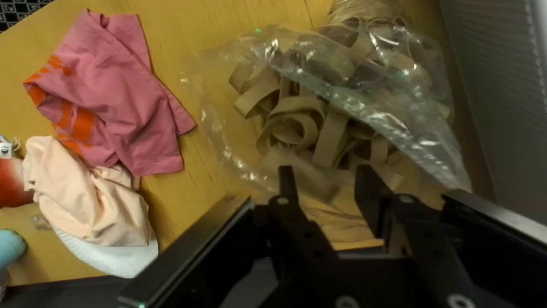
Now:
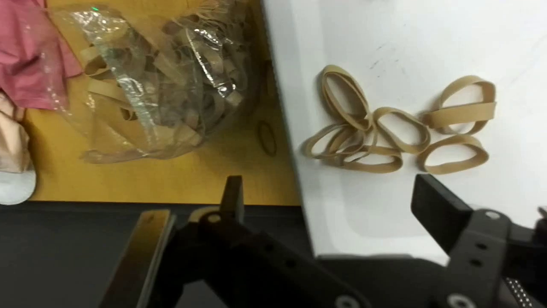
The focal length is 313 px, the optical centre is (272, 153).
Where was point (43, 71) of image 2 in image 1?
[157, 133]
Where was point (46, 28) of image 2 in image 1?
[155, 87]
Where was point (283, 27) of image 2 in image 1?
out of view
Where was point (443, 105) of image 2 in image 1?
out of view
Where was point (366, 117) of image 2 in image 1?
out of view
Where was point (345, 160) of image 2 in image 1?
out of view
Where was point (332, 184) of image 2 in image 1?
out of view
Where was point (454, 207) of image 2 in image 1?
on the gripper
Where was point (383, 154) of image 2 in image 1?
out of view
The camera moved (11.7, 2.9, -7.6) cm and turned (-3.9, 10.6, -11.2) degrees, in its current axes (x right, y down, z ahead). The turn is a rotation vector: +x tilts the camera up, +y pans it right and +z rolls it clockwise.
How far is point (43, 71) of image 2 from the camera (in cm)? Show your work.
In image 1: (157, 133)
Lens distortion: small
With the camera's turn undone = (157, 133) rotated by (3.9, -10.6, 11.2) degrees = (94, 78)
Disparity in x = 94 - 43 = 51 px
Pixels from centre = 94 - 272 = -178 px
Depth = (focal length · move right - pixels from centre · move ahead) / disparity = (313 · 11.7 - (-178) · (-7.6)) / 51 = (3662.1 - 1352.8) / 51 = 2309.3 / 51 = 45.3 cm
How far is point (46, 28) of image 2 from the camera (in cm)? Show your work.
In image 1: (155, 87)
Lens distortion: small
With the camera's turn undone = (155, 87) rotated by (3.9, -10.6, 11.2) degrees = (100, 27)
Disparity in x = 100 - 46 = 54 px
Pixels from centre = 100 - 272 = -172 px
Depth = (focal length · move right - pixels from centre · move ahead) / disparity = (313 · 11.7 - (-172) · (-7.6)) / 54 = (3662.1 - 1307.2) / 54 = 2354.9 / 54 = 43.6 cm
